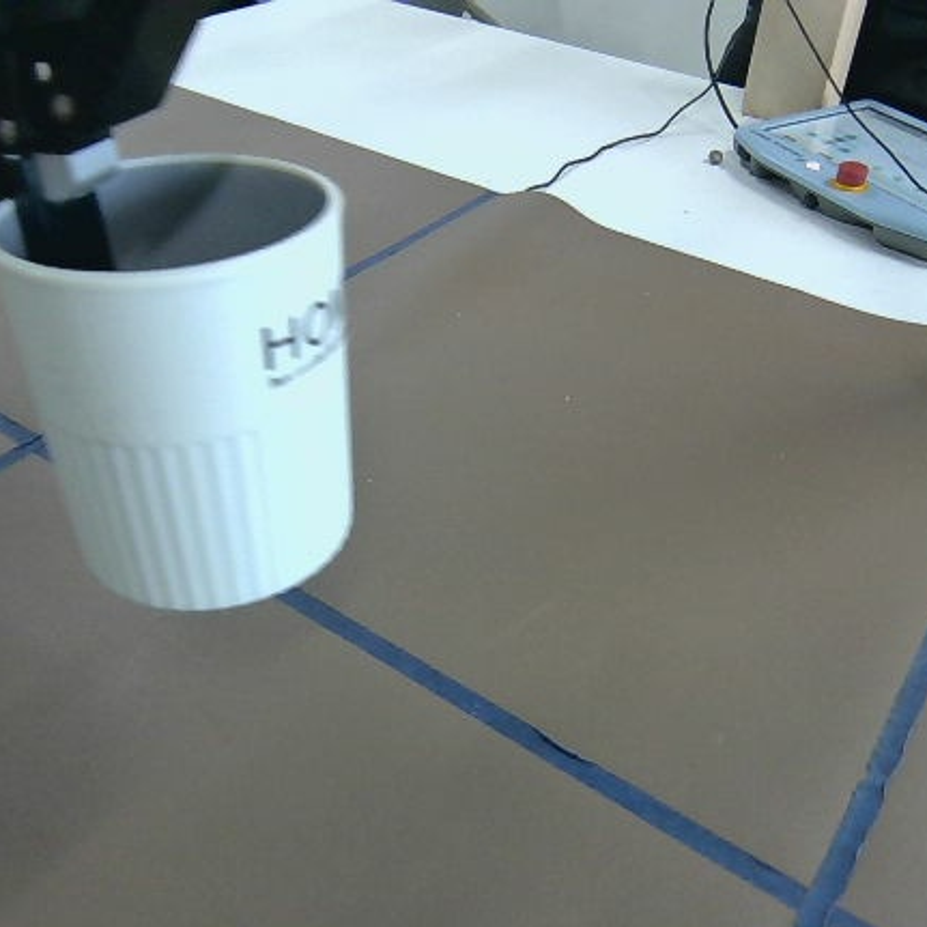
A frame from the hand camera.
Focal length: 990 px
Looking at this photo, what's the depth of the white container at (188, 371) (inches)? Approximately 9.5 inches
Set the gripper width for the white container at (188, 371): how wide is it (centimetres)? Approximately 8.2 centimetres
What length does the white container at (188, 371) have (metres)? Approximately 0.124 metres
